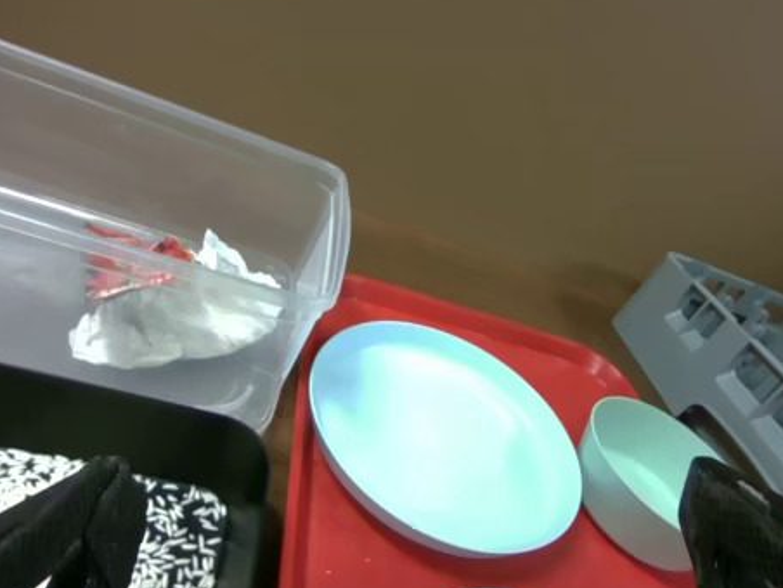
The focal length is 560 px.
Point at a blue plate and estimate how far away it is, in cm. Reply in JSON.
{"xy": [444, 441], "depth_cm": 36.3}
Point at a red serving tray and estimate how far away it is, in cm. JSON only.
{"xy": [349, 561], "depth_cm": 26.8}
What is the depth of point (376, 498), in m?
0.288
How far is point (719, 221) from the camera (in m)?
0.680
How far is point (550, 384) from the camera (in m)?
0.478
